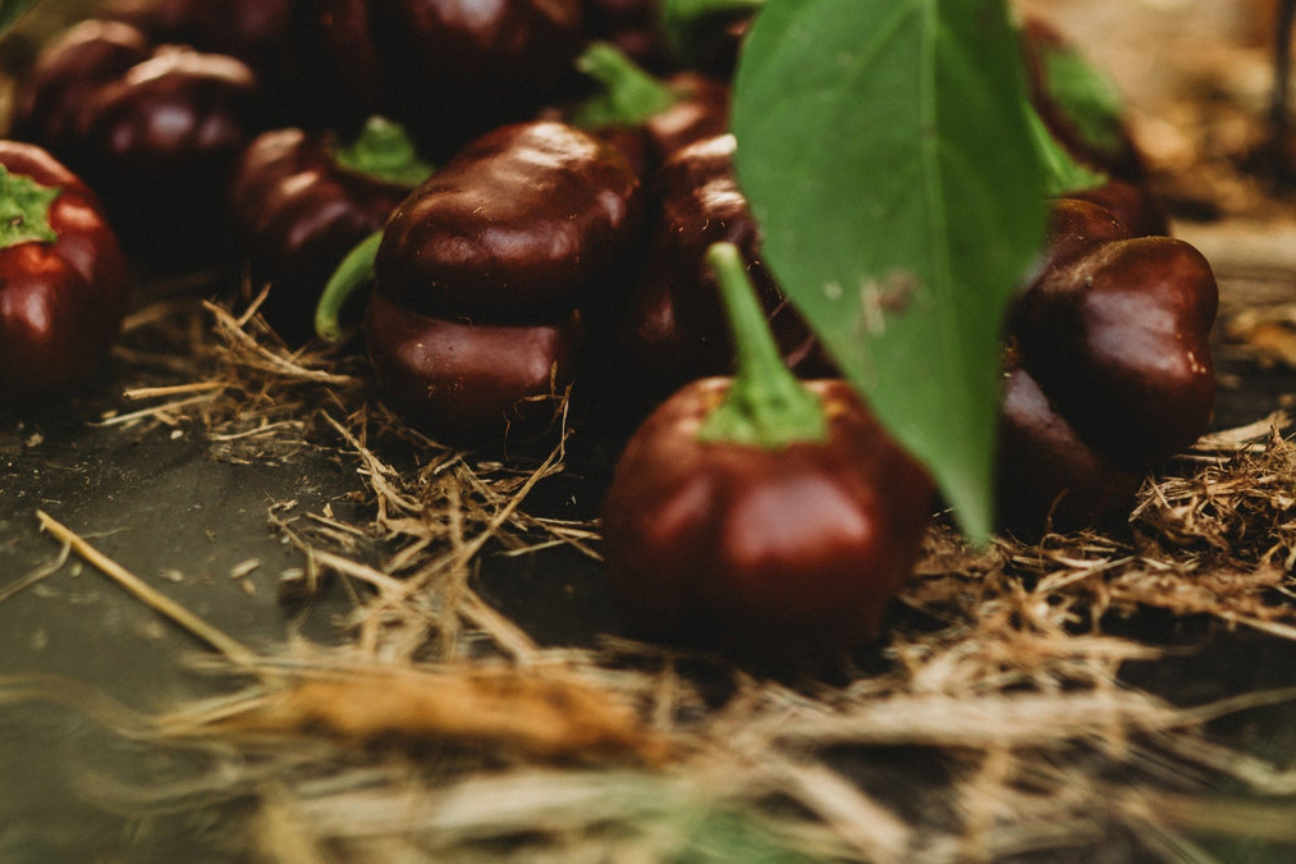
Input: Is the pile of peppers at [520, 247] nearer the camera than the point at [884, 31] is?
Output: No.
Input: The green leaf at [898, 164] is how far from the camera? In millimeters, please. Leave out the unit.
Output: 258
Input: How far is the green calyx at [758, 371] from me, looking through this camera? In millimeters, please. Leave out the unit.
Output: 276
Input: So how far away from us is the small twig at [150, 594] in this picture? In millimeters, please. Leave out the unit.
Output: 295
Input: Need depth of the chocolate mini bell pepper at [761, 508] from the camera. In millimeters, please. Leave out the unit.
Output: 267
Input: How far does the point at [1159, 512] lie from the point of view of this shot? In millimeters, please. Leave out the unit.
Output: 317
